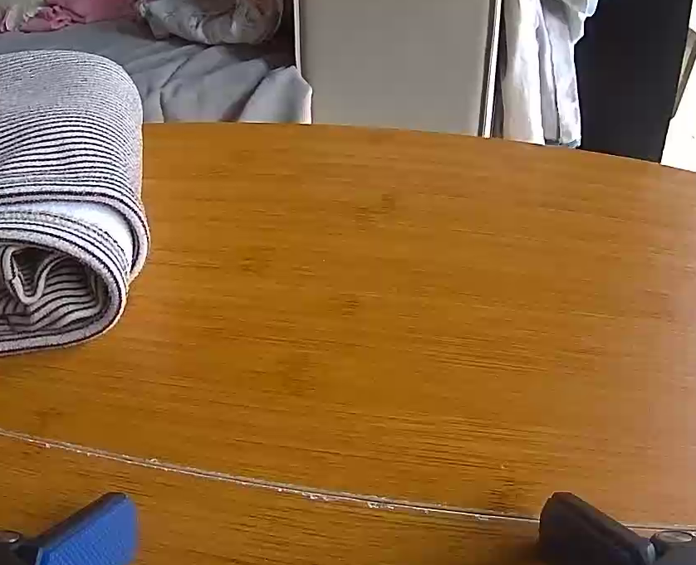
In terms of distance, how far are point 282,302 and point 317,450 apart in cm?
7.3

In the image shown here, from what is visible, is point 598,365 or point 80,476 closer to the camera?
point 80,476

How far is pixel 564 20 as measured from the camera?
0.91m

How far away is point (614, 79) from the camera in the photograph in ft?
3.60

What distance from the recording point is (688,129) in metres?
1.38

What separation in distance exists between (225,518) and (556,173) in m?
0.26

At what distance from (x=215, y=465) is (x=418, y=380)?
0.07m

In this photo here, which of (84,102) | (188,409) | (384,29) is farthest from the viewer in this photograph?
(384,29)

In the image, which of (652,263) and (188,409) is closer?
(188,409)

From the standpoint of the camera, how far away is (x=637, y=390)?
7.53 inches

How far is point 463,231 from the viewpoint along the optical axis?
275mm

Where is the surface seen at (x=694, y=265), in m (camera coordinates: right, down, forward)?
(0.161, -0.012, 0.257)

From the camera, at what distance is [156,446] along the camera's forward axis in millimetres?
171

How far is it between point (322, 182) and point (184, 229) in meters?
0.08

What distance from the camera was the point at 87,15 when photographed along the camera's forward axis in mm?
1129

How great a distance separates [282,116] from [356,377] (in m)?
0.61

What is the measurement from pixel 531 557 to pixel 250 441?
0.09m

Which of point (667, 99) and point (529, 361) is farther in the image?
point (667, 99)

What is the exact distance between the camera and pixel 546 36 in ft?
2.86

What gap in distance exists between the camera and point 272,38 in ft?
2.67

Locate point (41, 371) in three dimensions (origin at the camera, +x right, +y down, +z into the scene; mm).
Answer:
(-107, 29, 197)

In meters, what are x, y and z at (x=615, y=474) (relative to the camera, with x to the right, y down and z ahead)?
(0.078, 0.054, 0.163)

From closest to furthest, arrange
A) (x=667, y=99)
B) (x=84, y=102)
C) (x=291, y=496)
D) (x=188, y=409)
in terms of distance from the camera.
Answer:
1. (x=291, y=496)
2. (x=188, y=409)
3. (x=84, y=102)
4. (x=667, y=99)
